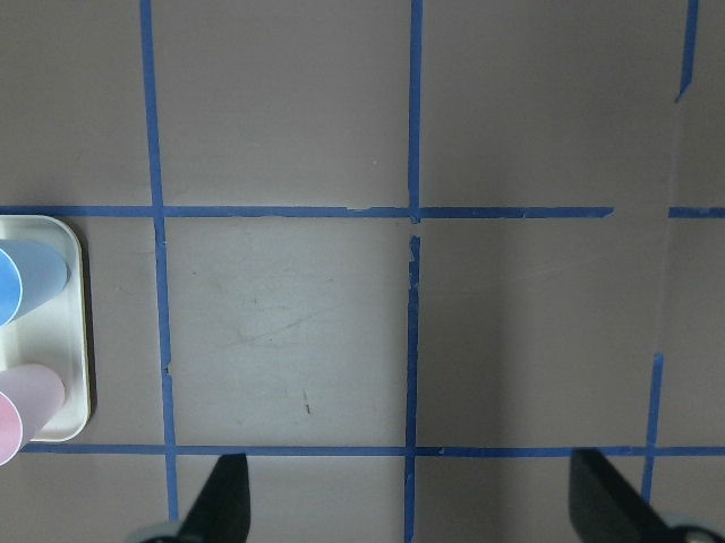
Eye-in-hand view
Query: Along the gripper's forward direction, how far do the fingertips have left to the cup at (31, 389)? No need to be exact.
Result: 12 in.
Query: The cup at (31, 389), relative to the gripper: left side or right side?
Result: Left.
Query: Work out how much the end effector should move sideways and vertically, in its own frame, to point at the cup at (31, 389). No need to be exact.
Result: Left by 12 in, down by 3 in.
